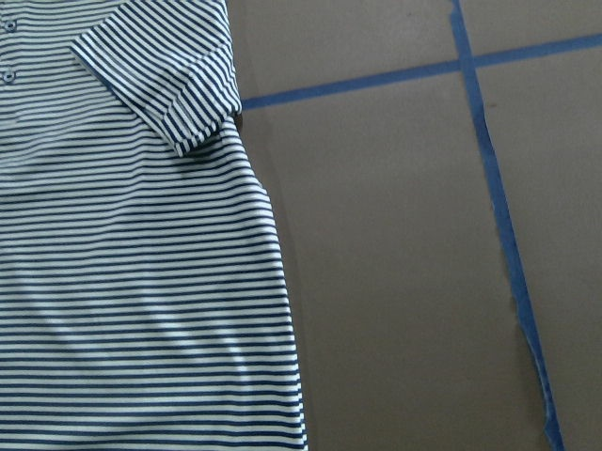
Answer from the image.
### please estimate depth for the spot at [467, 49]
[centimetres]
Roughly 32.8 cm.

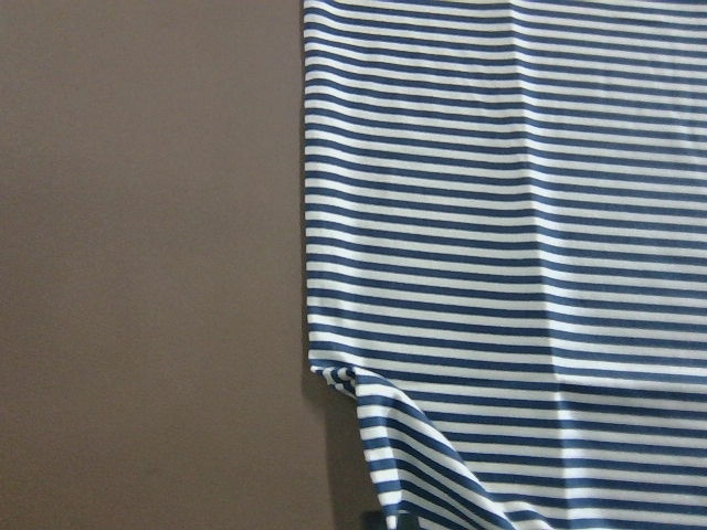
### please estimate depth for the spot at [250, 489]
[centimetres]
Roughly 17.2 cm.

